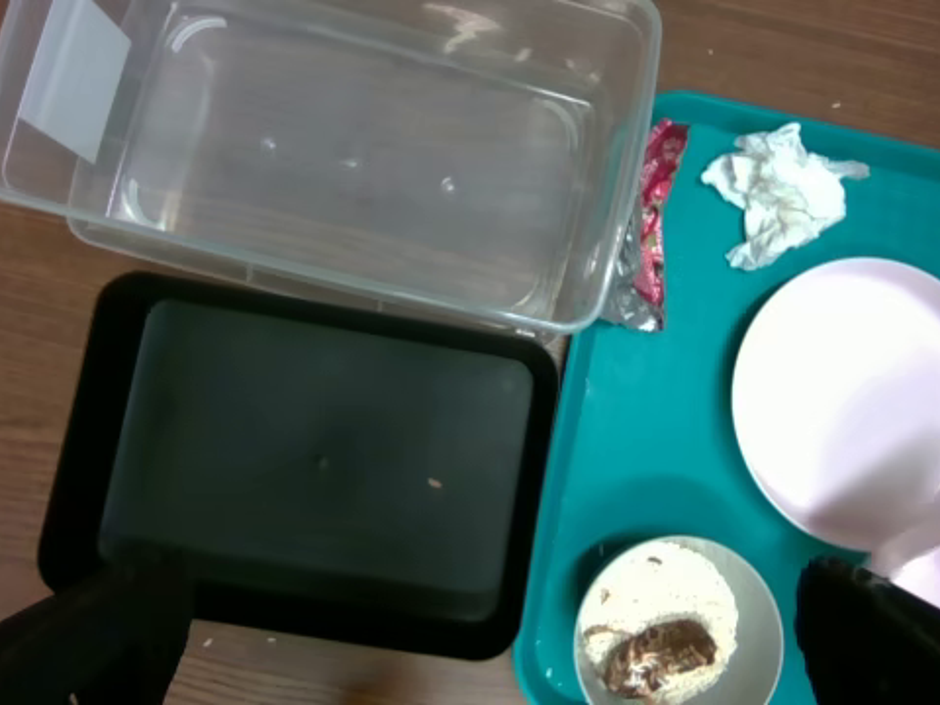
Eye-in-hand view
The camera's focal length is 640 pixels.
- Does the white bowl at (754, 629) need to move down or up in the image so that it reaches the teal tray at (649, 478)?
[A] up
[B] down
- A
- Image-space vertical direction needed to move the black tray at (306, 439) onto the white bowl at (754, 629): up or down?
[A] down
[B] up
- A
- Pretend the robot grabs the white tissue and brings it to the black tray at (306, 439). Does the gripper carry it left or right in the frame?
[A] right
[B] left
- B
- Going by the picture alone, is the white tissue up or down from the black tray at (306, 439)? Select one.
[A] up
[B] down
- A
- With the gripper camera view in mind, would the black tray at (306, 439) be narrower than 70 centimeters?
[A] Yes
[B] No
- A
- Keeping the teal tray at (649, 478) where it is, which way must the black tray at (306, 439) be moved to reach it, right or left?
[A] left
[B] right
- B
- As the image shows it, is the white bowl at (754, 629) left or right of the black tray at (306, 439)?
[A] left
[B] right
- B
